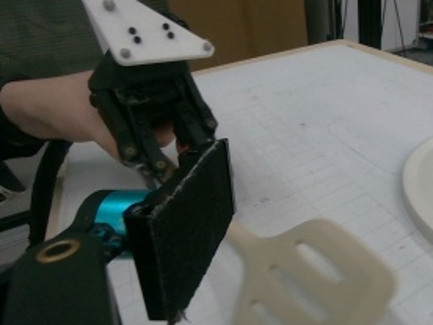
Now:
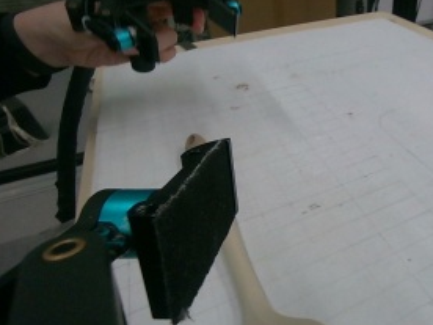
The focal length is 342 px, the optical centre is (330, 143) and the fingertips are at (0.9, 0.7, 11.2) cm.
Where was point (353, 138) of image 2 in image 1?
[304, 143]
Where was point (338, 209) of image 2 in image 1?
[285, 200]
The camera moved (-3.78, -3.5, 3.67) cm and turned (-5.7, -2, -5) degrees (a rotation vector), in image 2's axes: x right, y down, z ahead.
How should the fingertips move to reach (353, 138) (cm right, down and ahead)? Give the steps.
Same point in image 1: (304, 143)
Lens distortion: small
Corrected for the turn = (304, 143) rotated by (5.7, 2, 5) degrees = (317, 107)
Shift in x = 317 - 353 = -36 px
Pixels from centre = 317 - 330 = -13 px
Depth = (focal length · move right - pixels from centre · move ahead) / shift = (342 · (-3.78) - (-13) · 3.67) / (-36) = (-1292.76 - (-47.71)) / (-36) = -1245.05 / (-36) = 34.6 cm
Right of the camera = (x - centre x) · depth / focal length = (353 - 330) · 34.6 / 342 = 2.3 cm
Down from the camera = (y - centre y) · depth / focal length = (138 - 143) · 34.6 / 342 = -0.5 cm
From the fingertips = (right, down, depth) - fingertips = (2.3, -0.5, 34.6) - (0.9, 0.7, 11.2) = (1.4, -1.2, 23.4) cm
Would closing now pinch that exact spot? no
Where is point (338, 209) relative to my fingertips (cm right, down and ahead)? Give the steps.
Same point in image 1: (285, 200)
Lens distortion: small
Corrected for the turn = (285, 200) rotated by (5.7, 2, 5) degrees = (294, 162)
Shift in y = 162 - 209 = -47 px
Pixels from centre = 162 - 143 = 19 px
Depth = (focal length · move down - pixels from centre · move ahead) / shift = (342 · (-3.5) - 19 · 3.67) / (-47) = (-1197 - 69.73) / (-47) = -1266.73 / (-47) = 27.0 cm
Right of the camera = (x - centre x) · depth / focal length = (338 - 330) · 27.0 / 342 = 0.6 cm
Down from the camera = (y - centre y) · depth / focal length = (209 - 143) · 27.0 / 342 = 5.2 cm
From the fingertips = (right, down, depth) - fingertips = (0.6, 5.2, 27.0) - (0.9, 0.7, 11.2) = (-0.3, 4.5, 15.8) cm
Would closing now pinch that exact spot? no
